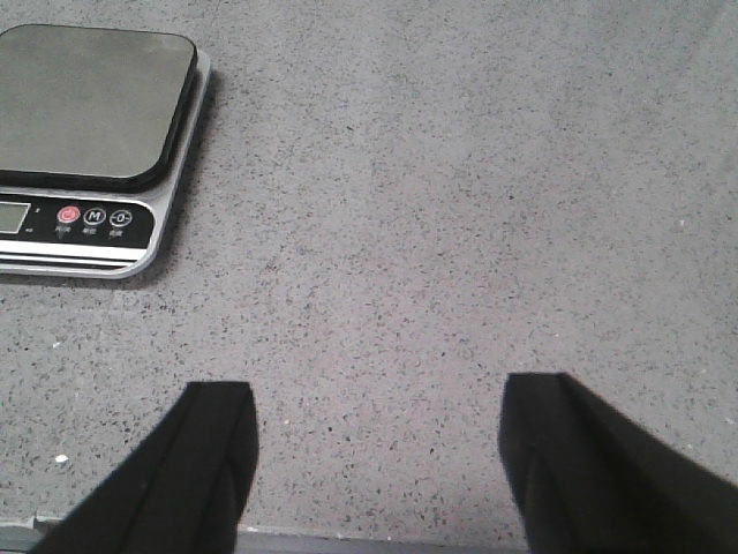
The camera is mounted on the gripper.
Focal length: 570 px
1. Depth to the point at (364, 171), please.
39.4 cm
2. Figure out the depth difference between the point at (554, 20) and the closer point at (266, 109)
10.0 cm
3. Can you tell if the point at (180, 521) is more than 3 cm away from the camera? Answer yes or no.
yes
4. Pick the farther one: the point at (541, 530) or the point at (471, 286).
the point at (471, 286)
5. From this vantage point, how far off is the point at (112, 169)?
33.1 cm
